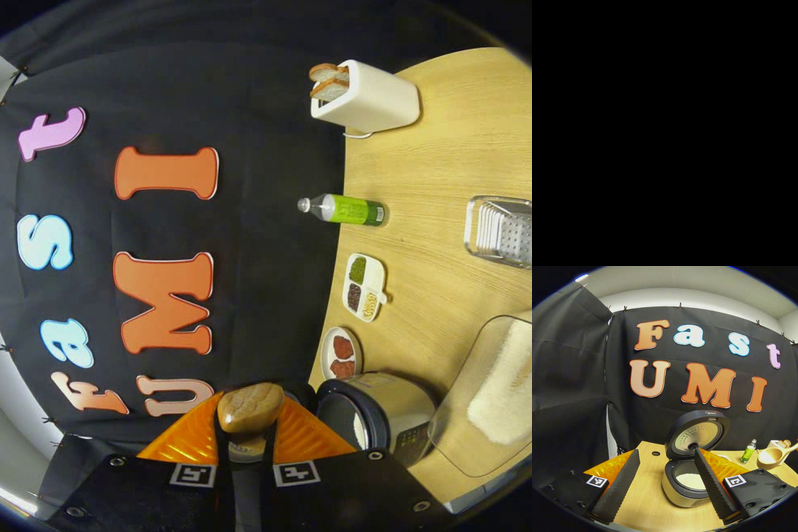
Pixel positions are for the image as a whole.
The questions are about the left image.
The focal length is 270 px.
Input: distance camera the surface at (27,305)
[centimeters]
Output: approx. 63.4 cm
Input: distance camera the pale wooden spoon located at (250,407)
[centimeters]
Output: approx. 8.9 cm
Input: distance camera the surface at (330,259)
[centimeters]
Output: approx. 82.6 cm
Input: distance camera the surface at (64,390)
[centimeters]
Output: approx. 74.8 cm
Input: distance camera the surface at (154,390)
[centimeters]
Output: approx. 83.0 cm
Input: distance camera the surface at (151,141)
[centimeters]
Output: approx. 60.4 cm
